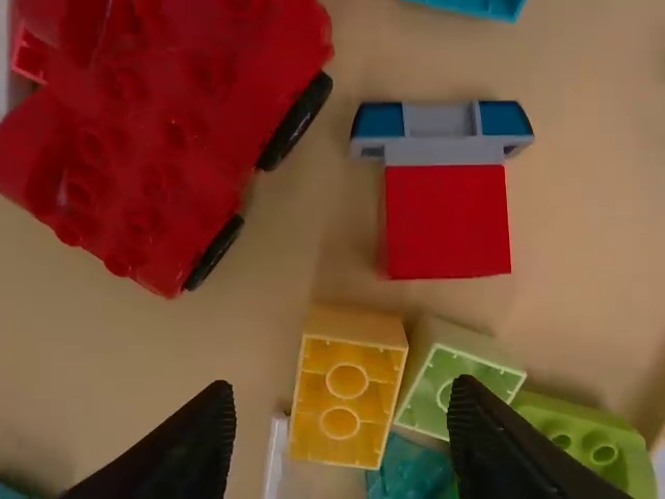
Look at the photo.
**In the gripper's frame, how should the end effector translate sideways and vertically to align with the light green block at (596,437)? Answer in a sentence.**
Go 8.7 centimeters right and 4.4 centimeters down.

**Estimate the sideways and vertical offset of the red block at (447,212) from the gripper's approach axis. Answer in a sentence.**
The gripper should go 2.8 centimeters right and 3.5 centimeters up.

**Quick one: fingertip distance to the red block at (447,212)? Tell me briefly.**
5.5 centimeters, roughly.

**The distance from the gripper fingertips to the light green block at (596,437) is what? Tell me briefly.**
approx 10.1 centimeters

